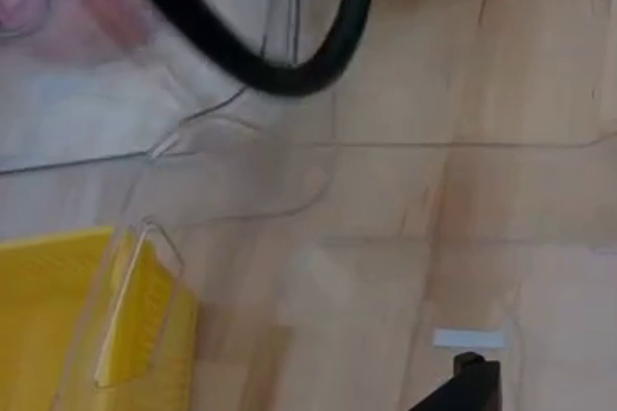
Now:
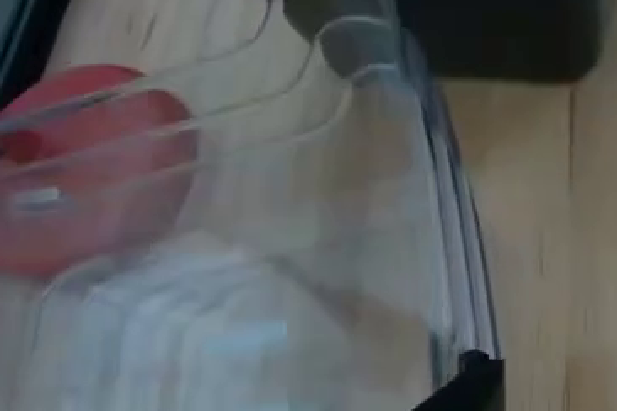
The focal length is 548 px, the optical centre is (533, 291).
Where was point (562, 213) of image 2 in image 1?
[468, 47]
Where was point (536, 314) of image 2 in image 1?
[437, 111]
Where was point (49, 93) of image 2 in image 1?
out of view
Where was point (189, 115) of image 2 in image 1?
out of view
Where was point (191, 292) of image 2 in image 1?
[174, 78]
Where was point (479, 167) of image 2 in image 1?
[413, 12]
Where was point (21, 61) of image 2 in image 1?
out of view
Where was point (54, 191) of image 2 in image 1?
out of view
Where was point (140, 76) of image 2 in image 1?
out of view
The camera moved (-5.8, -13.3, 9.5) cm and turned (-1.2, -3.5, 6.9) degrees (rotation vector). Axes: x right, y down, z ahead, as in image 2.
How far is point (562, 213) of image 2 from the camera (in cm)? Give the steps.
Match in image 1: (468, 47)
Lens distortion: small
With the camera's turn undone = (468, 47) rotated by (1.2, 3.5, -6.9) degrees = (472, 43)
Shift in y = 43 − 213 = -170 px
Pixels from centre = 43 − 291 = -248 px
Depth = (focal length × move down − pixels from centre × move ahead) ÷ shift = (548 × (-13.3) − (-248) × 9.5) ÷ (-170) = (-7288.4 − (-2356)) ÷ (-170) = -4932.4 ÷ (-170) = 29.0 cm
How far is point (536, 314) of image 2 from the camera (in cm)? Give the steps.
Match in image 1: (437, 111)
Lens distortion: small
With the camera's turn undone = (437, 111) rotated by (1.2, 3.5, -6.9) degrees = (449, 111)
Shift in y = 111 − 314 = -203 px
Pixels from centre = 111 − 291 = -180 px
Depth = (focal length × move down − pixels from centre × move ahead) ÷ shift = (548 × (-13.3) − (-180) × 9.5) ÷ (-203) = (-7288.4 − (-1710)) ÷ (-203) = -5578.4 ÷ (-203) = 27.5 cm
